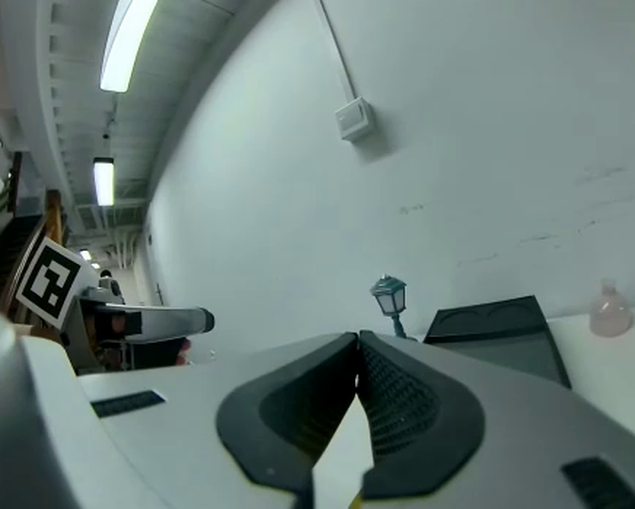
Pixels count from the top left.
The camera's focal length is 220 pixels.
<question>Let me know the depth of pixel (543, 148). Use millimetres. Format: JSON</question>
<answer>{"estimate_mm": 252}</answer>
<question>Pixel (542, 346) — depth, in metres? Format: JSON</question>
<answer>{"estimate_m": 0.201}</answer>
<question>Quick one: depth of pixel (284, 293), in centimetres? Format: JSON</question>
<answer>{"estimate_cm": 87.8}</answer>
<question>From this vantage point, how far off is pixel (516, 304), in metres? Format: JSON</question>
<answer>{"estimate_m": 0.305}</answer>
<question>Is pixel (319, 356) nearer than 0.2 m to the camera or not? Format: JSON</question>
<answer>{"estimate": true}</answer>
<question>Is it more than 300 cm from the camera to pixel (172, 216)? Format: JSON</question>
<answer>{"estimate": false}</answer>
